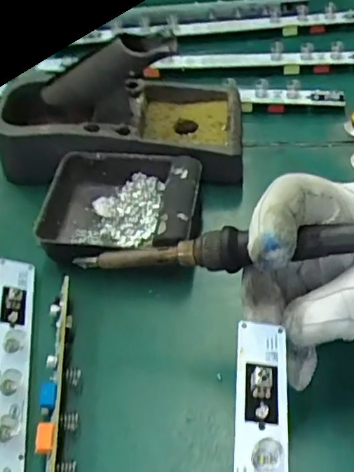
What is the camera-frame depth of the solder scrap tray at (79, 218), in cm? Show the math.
Opposite edges: (40, 210), (200, 209)
Actual size across the line of sight ≈ 10.2 cm
Size in the image = √((200 − 40)² + (210 − 209)²) = 160 px
Focal length ≈ 540 px
Depth = focal length × actual size / size in the image = 540 × 10.2 / 160 = 34.4 cm
